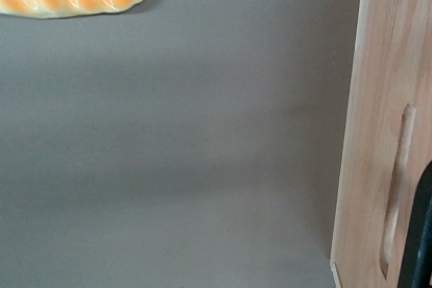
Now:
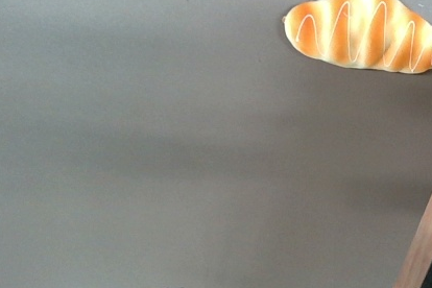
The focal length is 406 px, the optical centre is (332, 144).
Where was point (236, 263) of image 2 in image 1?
[25, 250]
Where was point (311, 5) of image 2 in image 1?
out of view
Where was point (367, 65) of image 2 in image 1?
[54, 10]
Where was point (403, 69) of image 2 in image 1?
[102, 8]
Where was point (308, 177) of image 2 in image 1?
[64, 145]
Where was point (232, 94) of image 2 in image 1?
out of view
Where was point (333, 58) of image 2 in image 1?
[10, 9]
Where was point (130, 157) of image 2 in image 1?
out of view
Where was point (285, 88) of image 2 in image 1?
out of view
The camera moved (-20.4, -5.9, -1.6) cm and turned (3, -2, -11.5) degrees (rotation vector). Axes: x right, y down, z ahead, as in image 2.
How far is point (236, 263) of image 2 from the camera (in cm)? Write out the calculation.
In image 1: (25, 250)
Lens distortion: small
Corrected for the turn = (25, 250) rotated by (-3, 2, 11.5) degrees = (27, 208)
Disparity in x = 27 - 236 = -209 px
Pixels from centre = 27 - 332 = -305 px
Depth = (focal length * move right - pixels from centre * move ahead) / disparity = (406 * (-20.4) - (-305) * (-1.6)) / (-209) = (-8282.4 - 488) / (-209) = -8770.4 / (-209) = 42.0 cm
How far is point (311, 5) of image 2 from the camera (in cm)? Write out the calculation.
In image 1: out of view, so can't triangulate
Depth: about 31.5 cm
